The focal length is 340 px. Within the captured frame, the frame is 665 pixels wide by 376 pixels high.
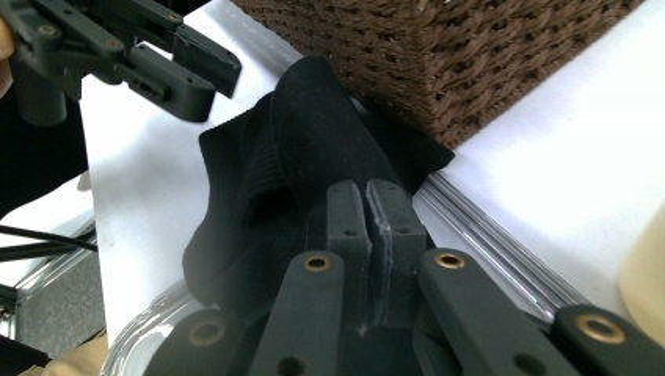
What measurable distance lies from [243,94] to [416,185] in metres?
0.17

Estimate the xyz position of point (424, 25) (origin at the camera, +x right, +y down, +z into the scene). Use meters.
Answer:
(0.034, -0.060, 0.127)

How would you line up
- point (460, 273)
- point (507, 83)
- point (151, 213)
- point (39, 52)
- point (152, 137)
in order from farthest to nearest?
point (152, 137), point (151, 213), point (507, 83), point (39, 52), point (460, 273)

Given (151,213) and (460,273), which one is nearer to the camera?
(460,273)

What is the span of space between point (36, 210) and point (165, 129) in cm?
160.1

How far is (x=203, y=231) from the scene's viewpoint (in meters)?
0.19

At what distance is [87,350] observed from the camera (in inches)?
11.67

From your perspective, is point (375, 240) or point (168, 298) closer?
point (375, 240)

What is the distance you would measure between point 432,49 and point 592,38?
126 millimetres

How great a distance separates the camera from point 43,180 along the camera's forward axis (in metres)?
1.26

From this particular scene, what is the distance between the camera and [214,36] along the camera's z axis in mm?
362

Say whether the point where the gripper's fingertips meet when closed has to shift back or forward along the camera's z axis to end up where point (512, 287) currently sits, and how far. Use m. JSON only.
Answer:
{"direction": "forward", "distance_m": 0.029}

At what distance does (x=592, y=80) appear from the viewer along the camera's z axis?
185mm

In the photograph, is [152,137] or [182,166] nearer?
[182,166]

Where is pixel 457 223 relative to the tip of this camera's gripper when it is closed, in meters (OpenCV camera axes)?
(0.051, 0.011, 0.051)

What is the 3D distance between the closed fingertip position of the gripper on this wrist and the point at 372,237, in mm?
29

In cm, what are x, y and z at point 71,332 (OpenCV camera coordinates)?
(-81.6, 45.7, 105.8)

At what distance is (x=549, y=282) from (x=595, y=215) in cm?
3.9

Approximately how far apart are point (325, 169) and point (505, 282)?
0.09 metres

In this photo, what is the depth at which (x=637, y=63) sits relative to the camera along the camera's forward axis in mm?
182

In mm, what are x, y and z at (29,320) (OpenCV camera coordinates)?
(-1027, 452, 1148)

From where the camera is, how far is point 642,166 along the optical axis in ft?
0.50

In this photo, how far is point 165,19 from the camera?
18.8cm

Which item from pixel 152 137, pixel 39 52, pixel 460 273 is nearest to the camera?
pixel 460 273

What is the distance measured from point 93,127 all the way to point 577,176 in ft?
1.30

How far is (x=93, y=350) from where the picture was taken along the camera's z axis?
0.965 feet

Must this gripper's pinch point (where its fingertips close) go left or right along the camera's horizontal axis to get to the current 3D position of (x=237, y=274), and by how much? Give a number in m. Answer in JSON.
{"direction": "left", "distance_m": 0.057}
